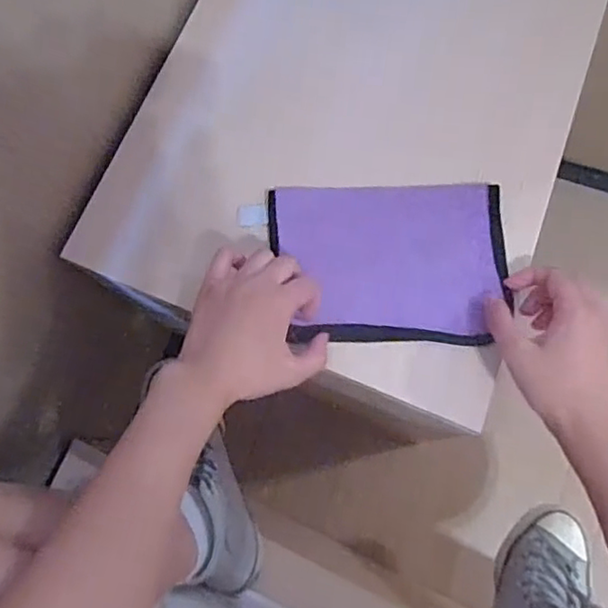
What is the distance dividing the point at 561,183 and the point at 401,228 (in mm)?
741

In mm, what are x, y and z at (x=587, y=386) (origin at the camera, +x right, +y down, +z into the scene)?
(192, 52, 446)

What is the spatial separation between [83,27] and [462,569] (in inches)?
35.62

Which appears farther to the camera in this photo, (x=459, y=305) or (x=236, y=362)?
(x=459, y=305)

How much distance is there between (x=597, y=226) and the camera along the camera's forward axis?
3.707 feet

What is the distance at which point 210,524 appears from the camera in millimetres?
610

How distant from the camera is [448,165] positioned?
0.574 m

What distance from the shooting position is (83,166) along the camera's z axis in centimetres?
54.4

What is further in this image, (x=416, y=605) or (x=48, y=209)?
(x=416, y=605)

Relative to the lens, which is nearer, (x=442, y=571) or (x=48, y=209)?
(x=48, y=209)

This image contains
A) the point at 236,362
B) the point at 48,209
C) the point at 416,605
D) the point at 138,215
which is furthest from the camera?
the point at 416,605

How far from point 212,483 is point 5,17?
47.4 centimetres

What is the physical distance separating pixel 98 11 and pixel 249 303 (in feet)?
0.921

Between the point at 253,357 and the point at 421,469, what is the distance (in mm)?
642

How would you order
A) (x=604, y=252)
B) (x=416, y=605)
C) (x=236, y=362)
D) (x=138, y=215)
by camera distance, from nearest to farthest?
(x=236, y=362) → (x=138, y=215) → (x=416, y=605) → (x=604, y=252)

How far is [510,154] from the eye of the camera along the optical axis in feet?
1.845

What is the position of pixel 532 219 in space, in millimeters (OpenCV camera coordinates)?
(196, -76, 539)

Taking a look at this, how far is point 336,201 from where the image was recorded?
1.790 ft

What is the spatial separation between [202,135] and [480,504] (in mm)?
714

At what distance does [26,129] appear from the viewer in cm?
44.9

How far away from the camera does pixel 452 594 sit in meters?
0.986

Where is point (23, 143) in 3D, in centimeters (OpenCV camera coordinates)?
(-22.3, -12.7, 45.1)

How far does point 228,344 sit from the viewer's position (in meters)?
0.446
